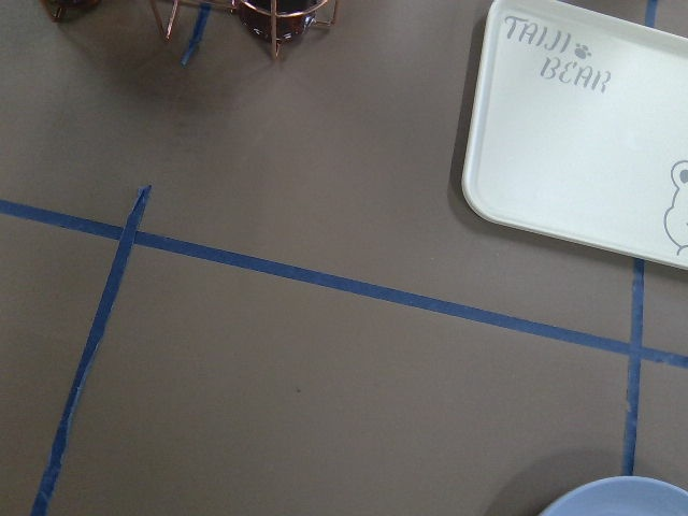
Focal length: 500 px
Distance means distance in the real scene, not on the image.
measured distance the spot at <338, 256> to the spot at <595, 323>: 0.212m.
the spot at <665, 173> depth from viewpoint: 0.435m.
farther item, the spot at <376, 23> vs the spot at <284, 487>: The spot at <376, 23>.
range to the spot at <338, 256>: 0.385m.
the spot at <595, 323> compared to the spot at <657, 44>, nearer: The spot at <595, 323>.
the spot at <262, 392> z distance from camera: 0.355m.
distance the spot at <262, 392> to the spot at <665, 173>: 0.387m.
